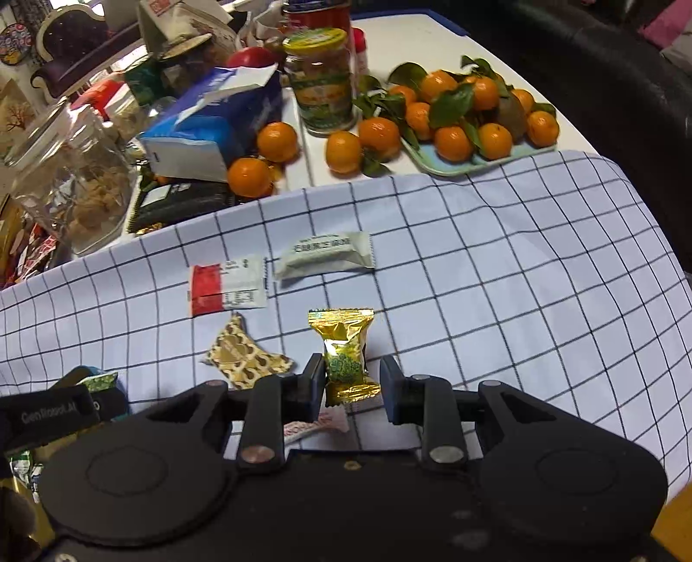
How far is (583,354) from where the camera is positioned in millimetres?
206

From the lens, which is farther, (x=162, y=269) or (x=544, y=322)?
(x=162, y=269)

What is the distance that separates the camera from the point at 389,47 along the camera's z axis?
0.470 m

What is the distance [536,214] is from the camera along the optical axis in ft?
0.887

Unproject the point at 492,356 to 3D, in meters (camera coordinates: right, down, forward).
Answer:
(0.101, 0.053, 0.217)

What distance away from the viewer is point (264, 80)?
0.982ft

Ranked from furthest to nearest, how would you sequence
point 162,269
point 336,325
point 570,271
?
point 162,269 > point 570,271 > point 336,325

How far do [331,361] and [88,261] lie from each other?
29.0cm

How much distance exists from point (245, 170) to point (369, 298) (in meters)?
0.160

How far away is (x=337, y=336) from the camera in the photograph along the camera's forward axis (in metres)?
0.147

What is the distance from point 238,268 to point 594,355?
30.6 cm

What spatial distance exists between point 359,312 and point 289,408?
0.071 m

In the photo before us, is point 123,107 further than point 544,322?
Yes

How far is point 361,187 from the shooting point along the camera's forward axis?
0.280 metres

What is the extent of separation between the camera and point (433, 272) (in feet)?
0.834

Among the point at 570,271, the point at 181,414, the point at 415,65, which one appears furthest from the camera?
the point at 415,65

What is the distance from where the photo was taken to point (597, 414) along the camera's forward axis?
0.182 m

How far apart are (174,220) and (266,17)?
0.440 m

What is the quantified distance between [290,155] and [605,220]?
332mm

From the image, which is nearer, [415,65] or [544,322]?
[544,322]

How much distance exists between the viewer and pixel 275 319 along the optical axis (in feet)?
0.821

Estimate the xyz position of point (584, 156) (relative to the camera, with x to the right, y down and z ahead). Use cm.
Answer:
(26.5, -14.8, 28.2)

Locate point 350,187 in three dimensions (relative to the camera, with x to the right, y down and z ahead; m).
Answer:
(-0.003, -0.086, 0.277)
